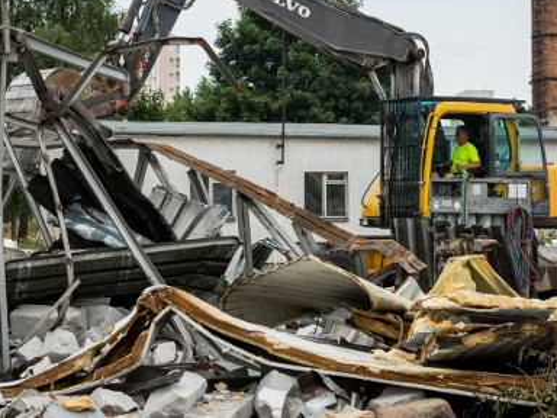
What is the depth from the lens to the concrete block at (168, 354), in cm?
1102.3
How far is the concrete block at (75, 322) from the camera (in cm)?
1203.5
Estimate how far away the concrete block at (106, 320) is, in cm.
1221.9
